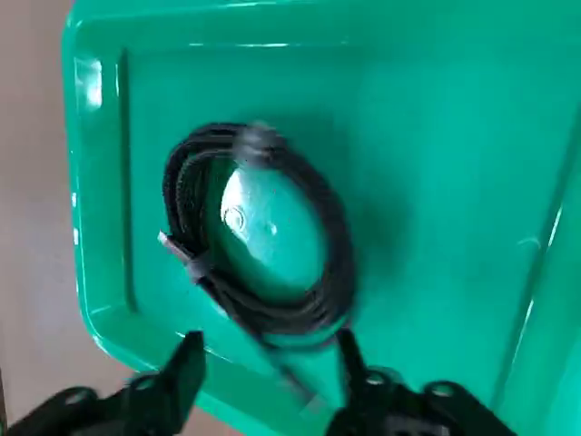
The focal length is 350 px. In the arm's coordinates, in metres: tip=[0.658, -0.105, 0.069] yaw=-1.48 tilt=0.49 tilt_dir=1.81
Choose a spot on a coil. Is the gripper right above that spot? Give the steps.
Coil: pixel (331, 237)
Spot straight below the gripper: (313, 305)
Error right in the image ≈ 0.013 m
Error up in the image ≈ 0.040 m
Image right, in the arm's axes = (cos(yaw), sin(yaw)) = (cos(-1.48), sin(-1.48)) = (0.091, -0.996)
Image up, in the arm's axes = (-sin(yaw), cos(yaw)) = (0.996, 0.091)
Move = error right × image right + error up × image up = 0.013 × (0.091, -0.996) + 0.040 × (0.996, 0.091) = (0.041, -0.009) m
New position = tip + move = (0.658, -0.105) + (0.041, -0.009) = (0.699, -0.114) m
Distance to move = √(0.041² + (-0.009)²) = 0.042 m
Lined up (within 0.02 m)? 0.042 ≥ 0.02, so no
